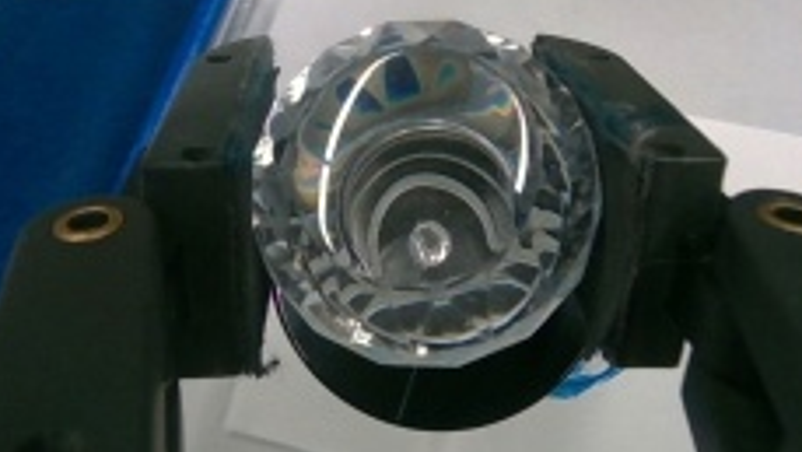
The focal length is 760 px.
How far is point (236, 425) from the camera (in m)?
0.179
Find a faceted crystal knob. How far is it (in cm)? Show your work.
Pixel: (429, 194)
Edges: (425, 22), (425, 366)
Size in the image = 366 − 22 = 344 px
Real size ≈ 4.2 cm
Distance from the camera = focal length × real size ÷ size in the image = 760 × 4.2 ÷ 344 = 9.3 cm
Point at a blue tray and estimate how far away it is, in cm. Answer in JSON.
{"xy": [78, 19], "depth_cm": 21.6}
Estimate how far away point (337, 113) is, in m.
0.095
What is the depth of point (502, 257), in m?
0.088
